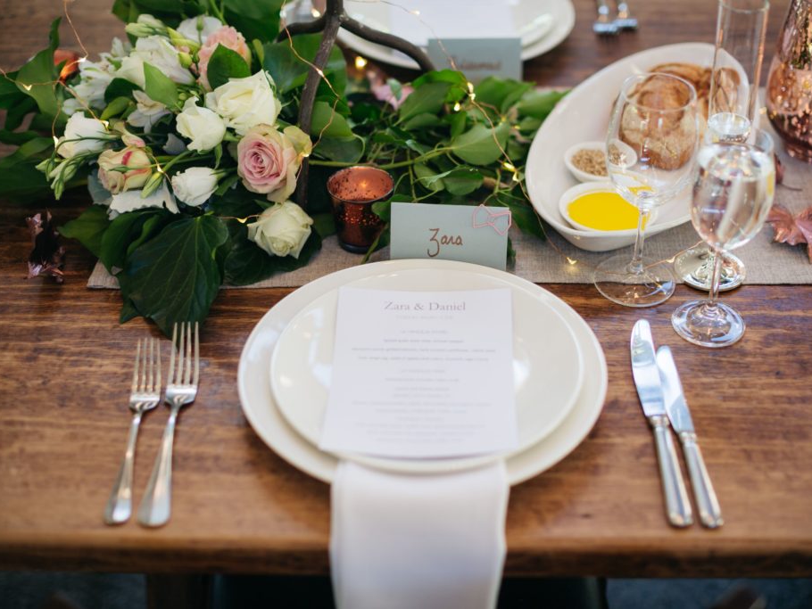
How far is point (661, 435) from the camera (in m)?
0.82
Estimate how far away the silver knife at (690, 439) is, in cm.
79.5
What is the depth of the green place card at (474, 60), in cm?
138.7
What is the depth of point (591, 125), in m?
1.24
